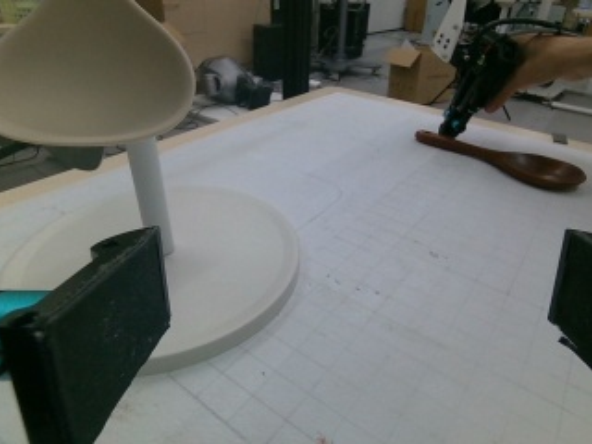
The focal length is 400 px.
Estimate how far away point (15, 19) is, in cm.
123.4
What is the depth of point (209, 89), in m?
2.521
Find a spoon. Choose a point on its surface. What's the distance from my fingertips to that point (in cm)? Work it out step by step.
Where the fingertips would meet: at (352, 247), depth: about 11.4 cm
Spoon: at (548, 172), depth: about 47.0 cm
Ahead = object depth - fingertip depth = 47.0 - 11.4 = 35.6 cm
Right of the fingertips: about 26.1 cm
Down from the fingertips: about -6.4 cm
Distance = sqrt(ahead^2 + right^2 + down^2) = sqrt(35.6^2 + 26.1^2 + (-6.4)^2) = 44.6 cm
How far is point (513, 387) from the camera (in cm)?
23.2
